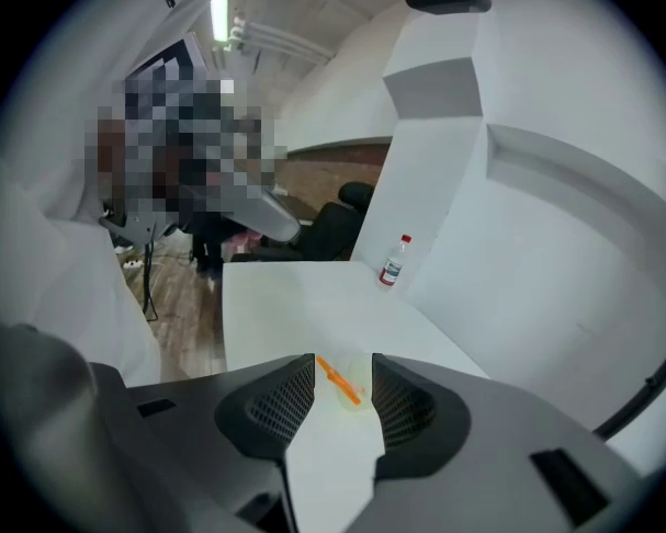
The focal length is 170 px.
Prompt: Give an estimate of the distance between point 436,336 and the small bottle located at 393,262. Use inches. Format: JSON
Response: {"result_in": 11.2}

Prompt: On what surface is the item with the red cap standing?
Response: On the white table

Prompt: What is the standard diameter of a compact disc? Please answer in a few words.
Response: 12 centimetres

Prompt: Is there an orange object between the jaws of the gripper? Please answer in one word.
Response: Yes

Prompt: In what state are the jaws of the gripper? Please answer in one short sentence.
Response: The jaws of the gripper are open.

